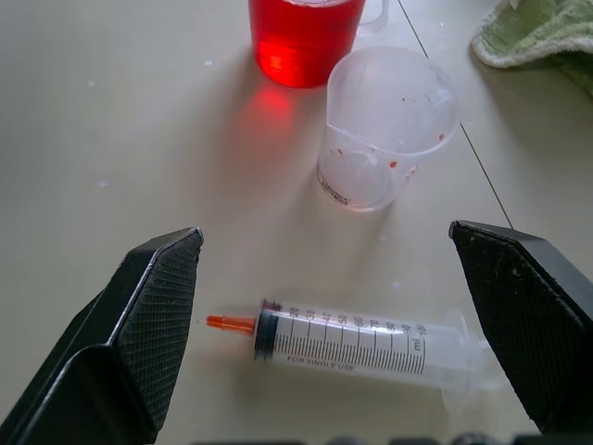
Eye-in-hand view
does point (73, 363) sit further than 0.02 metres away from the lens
yes
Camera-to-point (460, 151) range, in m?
about 0.31 metres
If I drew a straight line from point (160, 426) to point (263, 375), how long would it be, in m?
about 0.17 metres
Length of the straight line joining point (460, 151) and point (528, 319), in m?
about 0.27 metres
